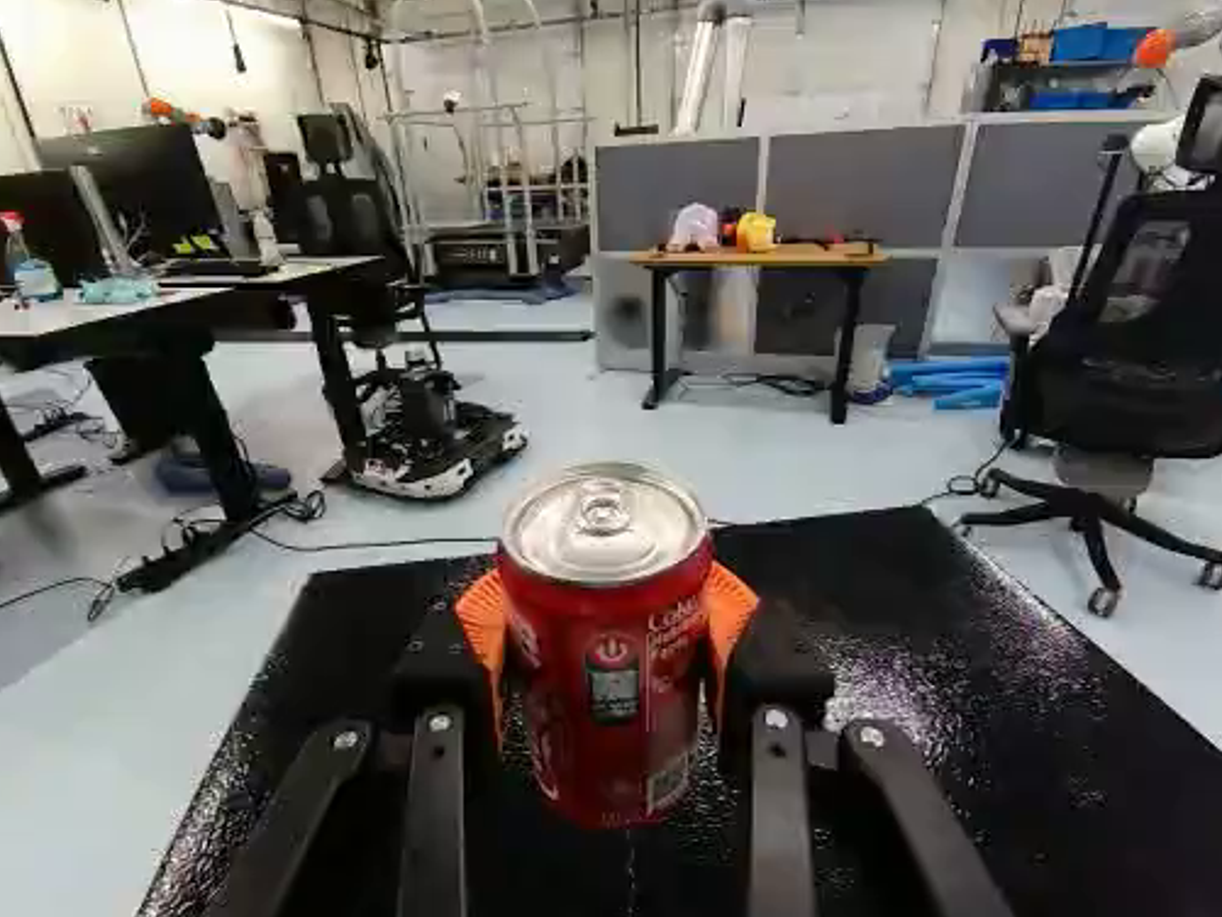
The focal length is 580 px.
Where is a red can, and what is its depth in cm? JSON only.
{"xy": [606, 545], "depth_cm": 15.6}
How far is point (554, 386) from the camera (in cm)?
321.2
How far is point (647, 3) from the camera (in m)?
6.026
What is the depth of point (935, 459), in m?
2.268
